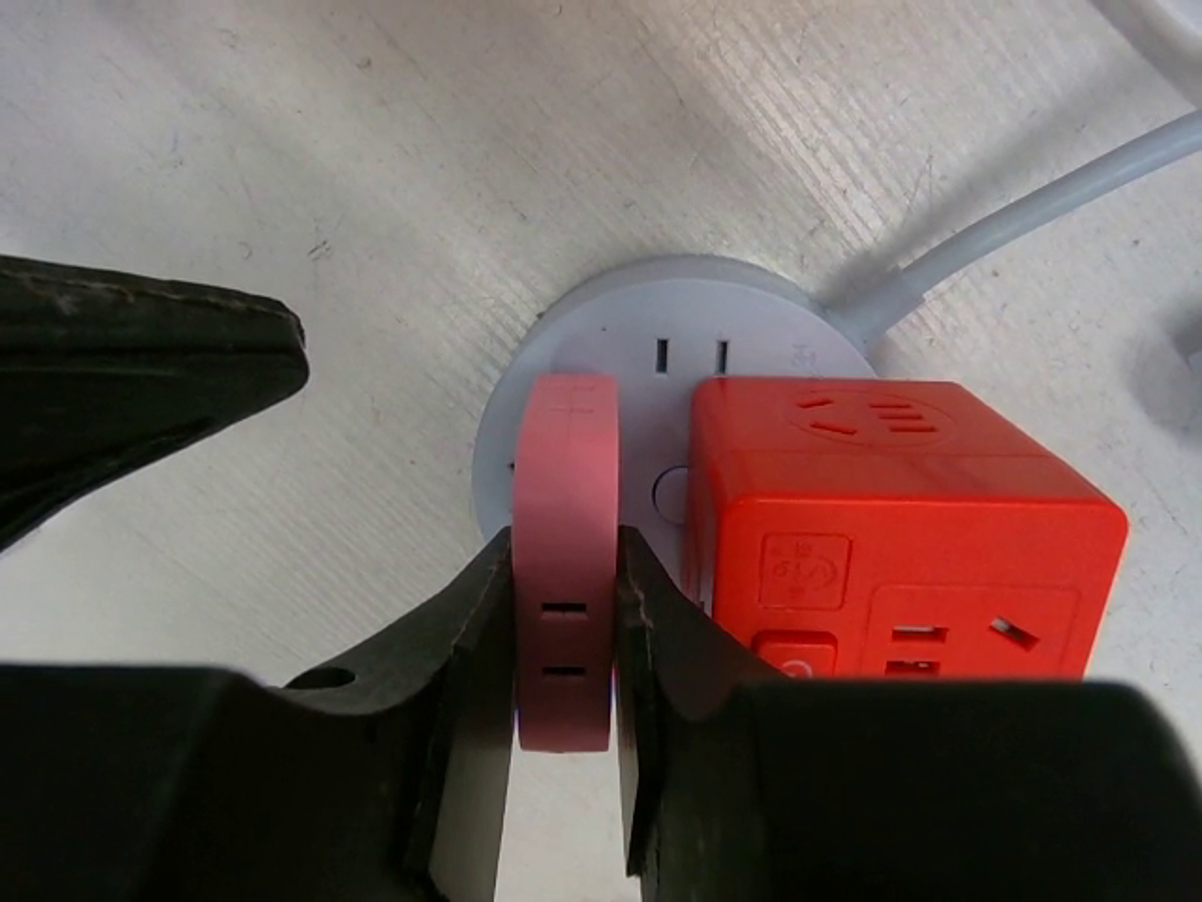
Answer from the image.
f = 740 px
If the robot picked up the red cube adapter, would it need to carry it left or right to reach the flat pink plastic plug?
Left.
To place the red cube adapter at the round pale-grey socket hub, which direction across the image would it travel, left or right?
Left.
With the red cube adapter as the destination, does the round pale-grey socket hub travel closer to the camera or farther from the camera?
Closer.
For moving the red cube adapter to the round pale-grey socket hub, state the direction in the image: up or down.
Up.
